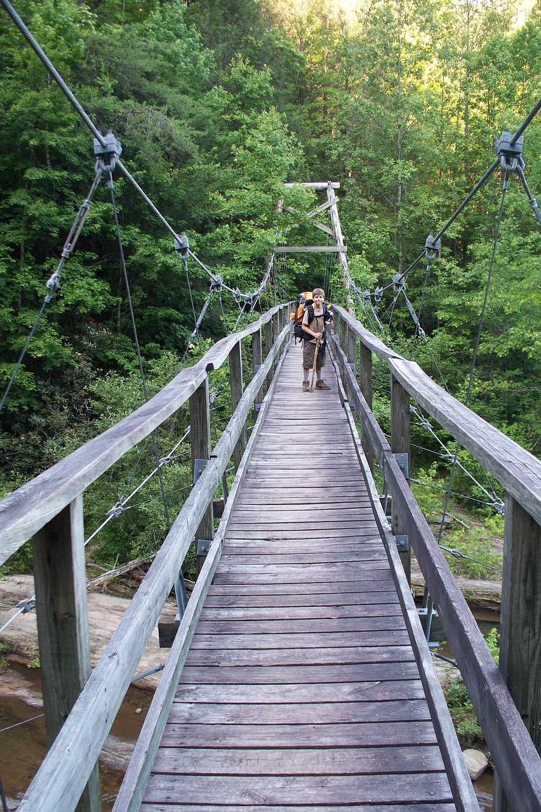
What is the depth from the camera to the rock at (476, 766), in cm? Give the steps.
Edge pixels: (467, 749), (477, 779)
Real size across the line of sight ~ 26.9 cm
Size in pixels = sqrt((477 - 467)**2 + (779 - 749)**2) = 32 px
Focal length ~ 600 px
Depth = focal length * real size / size in pixels = 600 * 26.9 / 32 = 504.4 cm
